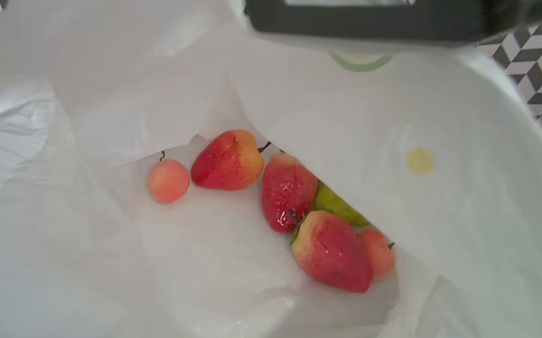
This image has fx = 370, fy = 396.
Prompt: So how far away from us is the spot at pixel x=416, y=15 in this picture in cm? Tell me briefly.
Response: Roughly 11.5 centimeters from the viewpoint.

Prompt: Estimate the distance from the camera to the spot at pixel x=244, y=313. (in cm) Answer in a sentence.
Response: I'd estimate 30.8 centimeters.

Prompt: What is the direct line distance between the spot at pixel x=332, y=302 and the spot at pixel x=281, y=16 in cm? Tell me briefly.
Response: 26.2 centimeters or so.

Prompt: Of the spot at pixel x=281, y=16 and the spot at pixel x=332, y=302, which is a longer way from the camera? Tell me briefly.
Response: Probably the spot at pixel x=332, y=302.

Prompt: Now determine: the spot at pixel x=260, y=194 or the spot at pixel x=486, y=71, which is farther from the camera? Answer in a sentence.
Response: The spot at pixel x=260, y=194 lies farther out.

Prompt: Using depth, how far is the spot at pixel x=486, y=71 from the spot at pixel x=260, y=194 in cm? Tell me briefly.
Response: Looks like 28.0 centimeters.

